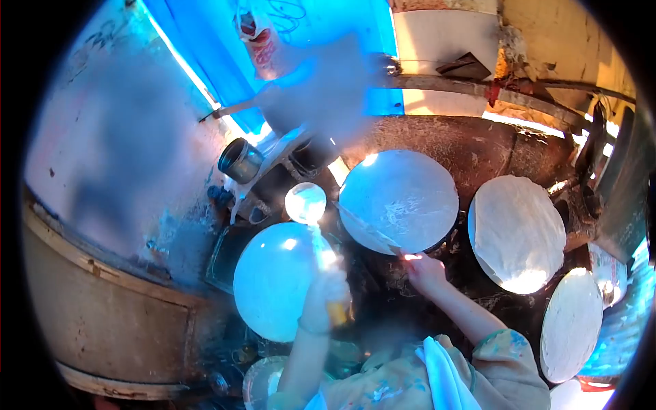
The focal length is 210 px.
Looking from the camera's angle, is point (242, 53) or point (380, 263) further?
point (380, 263)

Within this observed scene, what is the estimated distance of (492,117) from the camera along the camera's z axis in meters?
0.556

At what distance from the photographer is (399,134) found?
0.807 m

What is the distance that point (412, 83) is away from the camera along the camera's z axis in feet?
1.764

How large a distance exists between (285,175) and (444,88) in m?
0.627

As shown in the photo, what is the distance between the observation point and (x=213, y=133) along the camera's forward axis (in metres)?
0.883

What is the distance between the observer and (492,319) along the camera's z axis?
0.954 feet

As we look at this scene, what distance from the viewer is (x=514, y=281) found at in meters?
0.402

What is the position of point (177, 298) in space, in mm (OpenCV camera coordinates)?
(-915, 444, 834)

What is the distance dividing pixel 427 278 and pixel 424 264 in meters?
0.033

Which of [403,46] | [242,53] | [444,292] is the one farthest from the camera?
[242,53]

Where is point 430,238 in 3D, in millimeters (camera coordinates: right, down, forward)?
(239, 54, 535)

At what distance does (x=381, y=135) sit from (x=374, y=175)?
282mm

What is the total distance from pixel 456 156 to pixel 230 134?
1172 mm

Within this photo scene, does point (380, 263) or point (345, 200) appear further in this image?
point (380, 263)

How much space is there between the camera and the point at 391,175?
2.126ft

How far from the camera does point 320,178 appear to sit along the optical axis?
2.846 feet

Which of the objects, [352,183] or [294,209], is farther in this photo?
[352,183]

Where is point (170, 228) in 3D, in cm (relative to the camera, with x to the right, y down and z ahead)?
(-78.5, 4.5, 72.2)

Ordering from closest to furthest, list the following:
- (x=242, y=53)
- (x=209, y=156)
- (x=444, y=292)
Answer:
1. (x=444, y=292)
2. (x=242, y=53)
3. (x=209, y=156)

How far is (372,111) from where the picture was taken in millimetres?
722

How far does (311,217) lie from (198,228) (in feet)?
2.540

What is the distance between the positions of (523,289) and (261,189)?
90.7 centimetres
